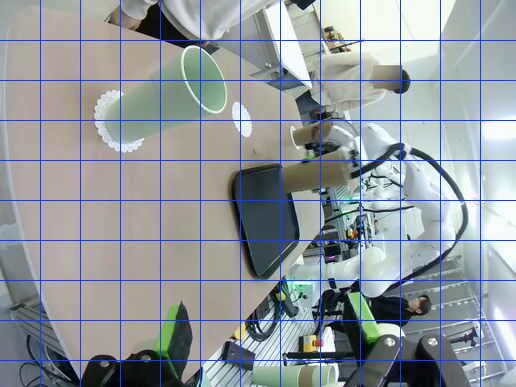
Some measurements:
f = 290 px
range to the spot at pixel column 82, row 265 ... 296 mm
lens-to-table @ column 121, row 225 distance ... 361 mm
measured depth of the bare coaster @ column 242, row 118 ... 748 mm
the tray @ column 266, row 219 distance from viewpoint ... 753 mm
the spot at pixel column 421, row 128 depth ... 4678 mm
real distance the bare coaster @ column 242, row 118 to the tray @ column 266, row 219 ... 268 mm
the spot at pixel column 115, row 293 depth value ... 327 mm
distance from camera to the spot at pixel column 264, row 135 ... 859 mm
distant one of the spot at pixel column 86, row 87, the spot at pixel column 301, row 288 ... The spot at pixel column 301, row 288
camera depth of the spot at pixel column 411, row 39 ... 3770 mm
